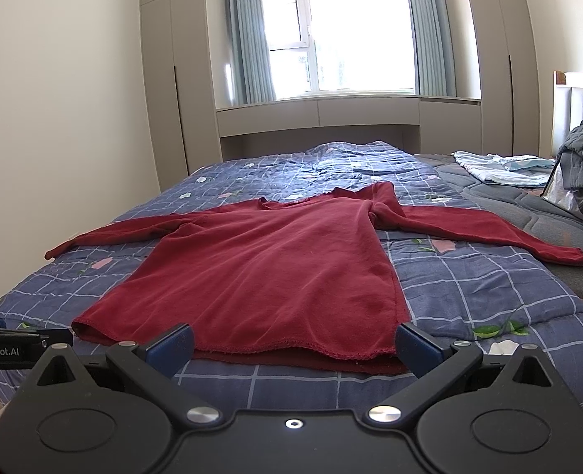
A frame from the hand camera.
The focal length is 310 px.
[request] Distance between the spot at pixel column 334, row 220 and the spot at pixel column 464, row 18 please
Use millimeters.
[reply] 2317
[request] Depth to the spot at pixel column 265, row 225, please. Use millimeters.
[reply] 573
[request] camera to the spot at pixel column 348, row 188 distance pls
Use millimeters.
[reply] 790
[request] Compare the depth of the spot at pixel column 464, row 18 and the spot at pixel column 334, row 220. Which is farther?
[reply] spot at pixel column 464, row 18
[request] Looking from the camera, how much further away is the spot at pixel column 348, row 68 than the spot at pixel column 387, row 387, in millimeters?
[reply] 2088
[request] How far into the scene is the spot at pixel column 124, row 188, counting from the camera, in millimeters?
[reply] 1822
